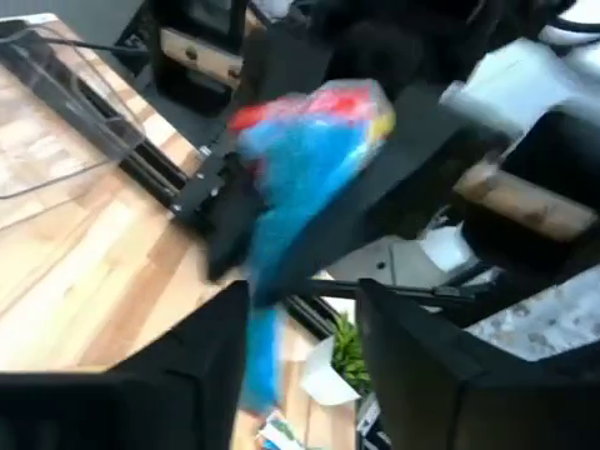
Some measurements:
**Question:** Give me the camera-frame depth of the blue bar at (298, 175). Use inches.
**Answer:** 4.1 in

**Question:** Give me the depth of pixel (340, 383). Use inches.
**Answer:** 21.6 in

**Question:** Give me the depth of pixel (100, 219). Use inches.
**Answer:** 18.6 in

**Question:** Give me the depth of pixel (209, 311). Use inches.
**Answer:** 3.3 in

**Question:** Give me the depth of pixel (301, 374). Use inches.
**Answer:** 23.4 in

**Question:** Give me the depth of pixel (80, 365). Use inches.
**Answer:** 14.1 in

